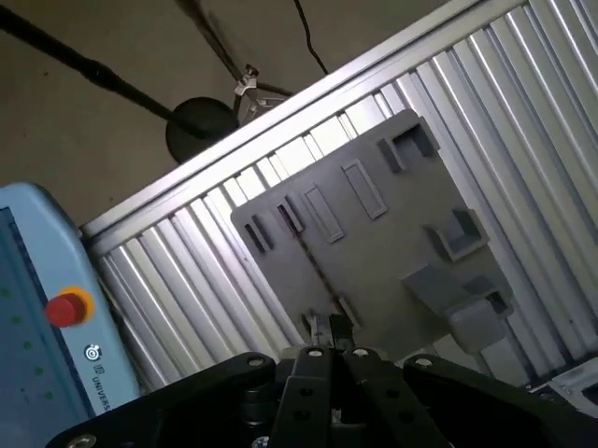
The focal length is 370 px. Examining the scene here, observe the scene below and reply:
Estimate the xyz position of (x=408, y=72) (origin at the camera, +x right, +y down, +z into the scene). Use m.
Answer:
(0.106, -0.151, 0.356)

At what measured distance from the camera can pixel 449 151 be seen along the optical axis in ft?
1.175

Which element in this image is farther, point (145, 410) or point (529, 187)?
point (529, 187)

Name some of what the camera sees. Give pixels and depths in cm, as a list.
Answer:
- table (523, 102): 35.2 cm

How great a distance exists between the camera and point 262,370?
10.7 centimetres

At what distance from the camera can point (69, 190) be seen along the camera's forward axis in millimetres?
1160

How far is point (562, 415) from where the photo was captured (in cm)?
8.2

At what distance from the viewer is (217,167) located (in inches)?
14.49

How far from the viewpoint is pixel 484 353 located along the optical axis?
377 mm

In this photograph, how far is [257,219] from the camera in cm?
36.1

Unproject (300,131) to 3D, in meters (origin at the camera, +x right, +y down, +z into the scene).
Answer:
(0.001, -0.095, 0.362)

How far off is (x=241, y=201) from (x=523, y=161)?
27.9cm

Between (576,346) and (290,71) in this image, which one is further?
(290,71)

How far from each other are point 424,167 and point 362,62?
0.388 ft

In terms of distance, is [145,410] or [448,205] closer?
[145,410]

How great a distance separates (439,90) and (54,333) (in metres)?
0.439

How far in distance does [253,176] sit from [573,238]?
32.3 cm

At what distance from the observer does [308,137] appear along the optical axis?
0.366 metres
